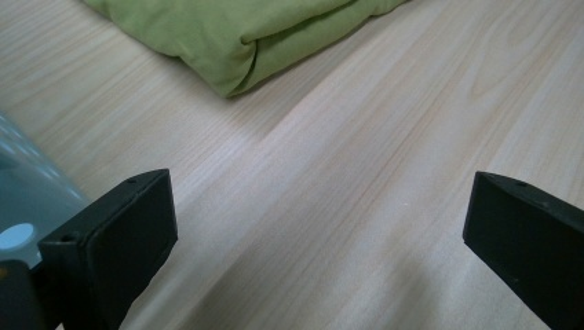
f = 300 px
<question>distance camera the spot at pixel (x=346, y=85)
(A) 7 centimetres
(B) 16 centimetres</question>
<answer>B</answer>
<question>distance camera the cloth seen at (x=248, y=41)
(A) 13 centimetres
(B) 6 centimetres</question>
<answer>A</answer>
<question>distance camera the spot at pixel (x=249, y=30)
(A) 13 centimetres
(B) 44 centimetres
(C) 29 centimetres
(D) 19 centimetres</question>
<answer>A</answer>
